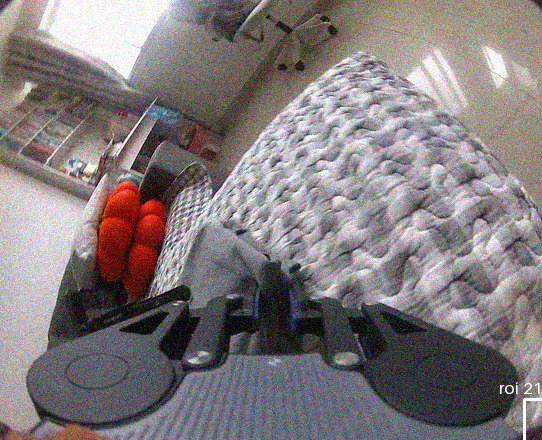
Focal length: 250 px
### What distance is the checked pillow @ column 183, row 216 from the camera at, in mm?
755 millimeters

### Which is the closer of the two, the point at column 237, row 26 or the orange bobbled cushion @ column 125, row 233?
the orange bobbled cushion @ column 125, row 233

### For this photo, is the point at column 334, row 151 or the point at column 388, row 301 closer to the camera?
the point at column 388, row 301

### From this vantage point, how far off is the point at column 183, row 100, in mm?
2001 millimeters

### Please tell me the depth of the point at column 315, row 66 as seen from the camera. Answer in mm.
1217 millimeters

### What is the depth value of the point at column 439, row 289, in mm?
104 millimeters

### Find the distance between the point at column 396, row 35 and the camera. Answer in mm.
757 millimeters

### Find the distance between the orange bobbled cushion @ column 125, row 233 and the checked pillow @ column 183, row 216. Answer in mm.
206 millimeters

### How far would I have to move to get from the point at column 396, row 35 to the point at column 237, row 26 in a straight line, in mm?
982 millimeters

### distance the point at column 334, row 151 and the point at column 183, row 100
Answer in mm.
2257 millimeters

